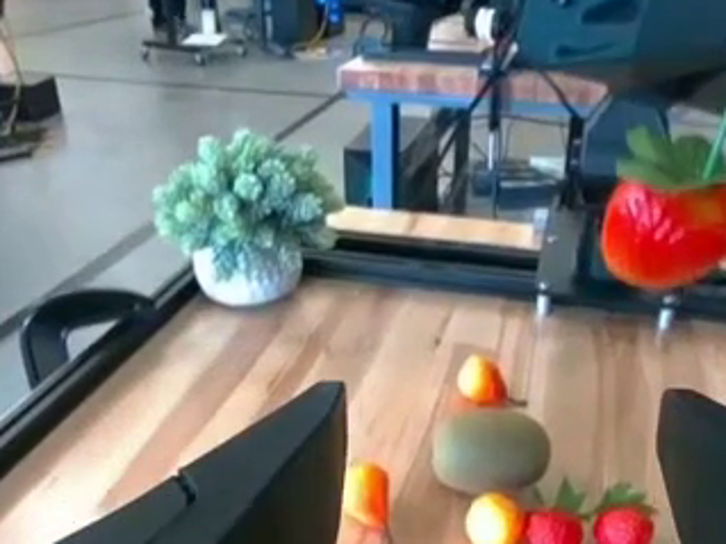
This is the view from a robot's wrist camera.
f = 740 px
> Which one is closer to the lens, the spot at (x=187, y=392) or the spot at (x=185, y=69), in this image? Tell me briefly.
Closer: the spot at (x=187, y=392)
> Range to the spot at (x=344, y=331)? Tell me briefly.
About 25.2 inches.
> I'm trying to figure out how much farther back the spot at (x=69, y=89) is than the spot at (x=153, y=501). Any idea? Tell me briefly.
It's 210.1 inches deeper.
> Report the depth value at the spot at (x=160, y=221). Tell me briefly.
About 25.0 inches from the camera.
